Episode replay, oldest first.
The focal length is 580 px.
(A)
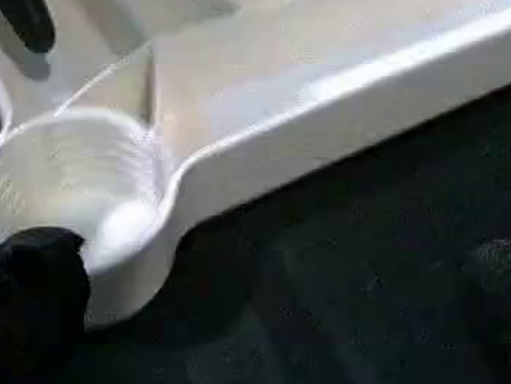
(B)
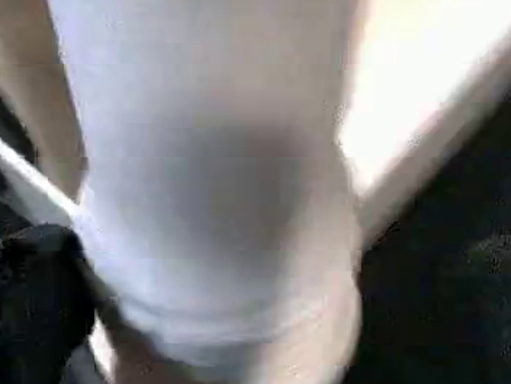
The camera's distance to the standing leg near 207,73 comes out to 2.5 inches.
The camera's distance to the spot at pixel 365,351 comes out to 5.7 inches.
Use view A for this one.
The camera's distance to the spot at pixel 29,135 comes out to 5.8 inches.
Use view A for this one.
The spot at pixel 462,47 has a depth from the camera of 8.6 inches.
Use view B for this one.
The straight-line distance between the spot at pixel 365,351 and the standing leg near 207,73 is 4.0 inches.
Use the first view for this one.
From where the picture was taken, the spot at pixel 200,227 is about 7.2 inches away.
